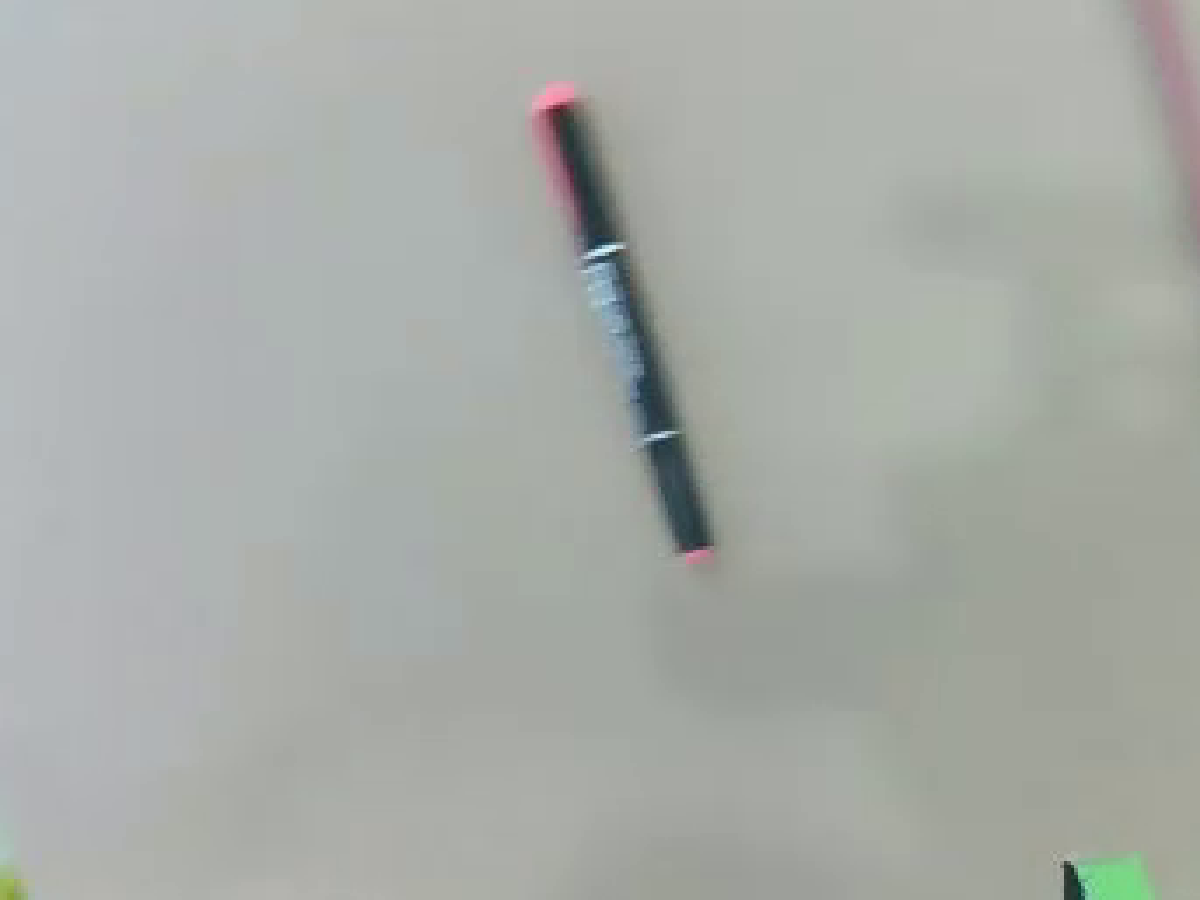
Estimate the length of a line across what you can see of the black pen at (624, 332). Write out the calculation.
Actual size ~ 13.6 cm
Edge pixels: (550, 86), (693, 558)
Apparent size = sqrt((693 - 550)**2 + (558 - 86)**2) = 493 px
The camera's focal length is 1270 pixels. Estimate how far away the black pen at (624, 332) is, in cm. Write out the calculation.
Depth = focal length * actual size / apparent size = 1270 * 13.6 / 493 = 35.0 cm
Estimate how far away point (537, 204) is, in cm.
34.5
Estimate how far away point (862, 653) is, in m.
0.34
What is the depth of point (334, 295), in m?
0.37
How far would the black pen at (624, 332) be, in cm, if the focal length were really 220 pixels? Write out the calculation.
Depth = focal length * actual size / apparent size = 220 * 13.6 / 493 = 6.1 cm
